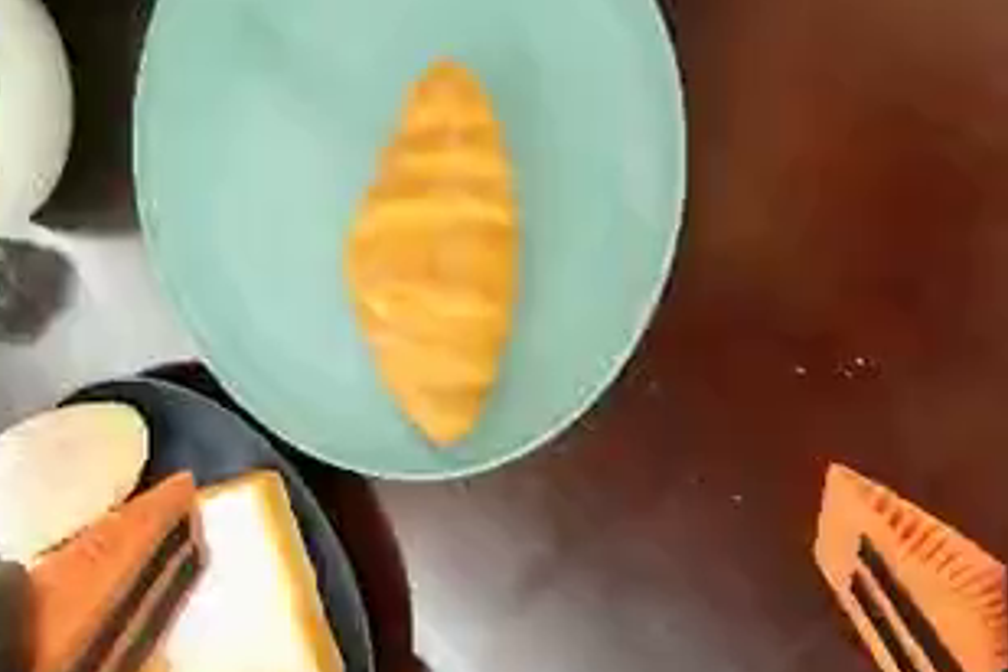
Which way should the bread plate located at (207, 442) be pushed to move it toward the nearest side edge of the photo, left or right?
Left
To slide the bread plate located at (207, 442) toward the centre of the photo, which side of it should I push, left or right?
Left
